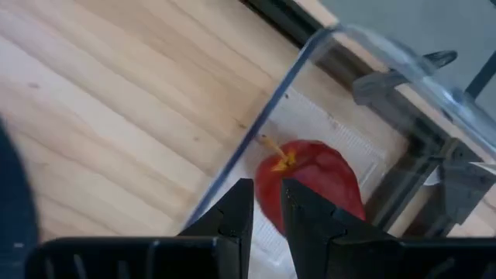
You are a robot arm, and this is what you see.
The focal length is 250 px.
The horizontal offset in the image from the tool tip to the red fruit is 3.3 centimetres to the right.
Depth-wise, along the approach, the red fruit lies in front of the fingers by 5.4 centimetres.
